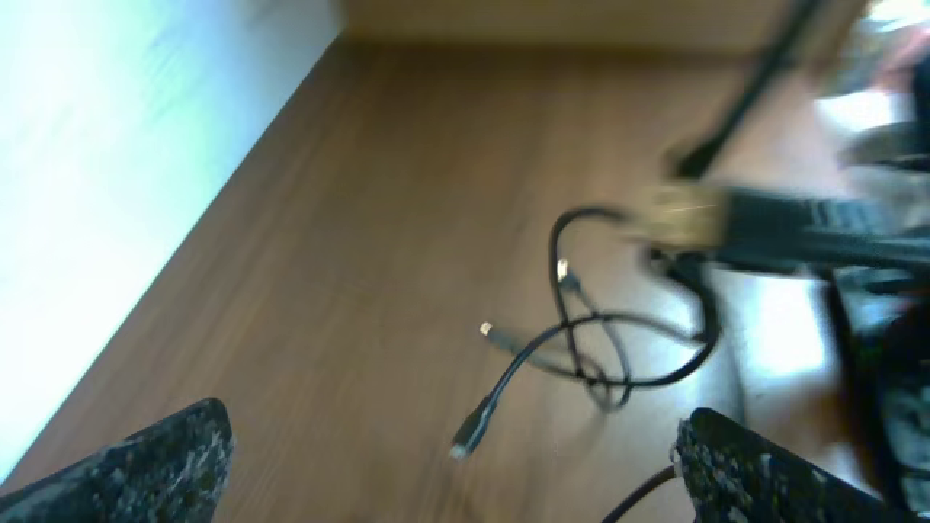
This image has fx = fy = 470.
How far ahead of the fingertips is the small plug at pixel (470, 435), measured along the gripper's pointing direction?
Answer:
About 23.5 centimeters.
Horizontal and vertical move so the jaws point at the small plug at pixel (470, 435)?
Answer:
Right 0.3 centimeters; down 24.6 centimeters.
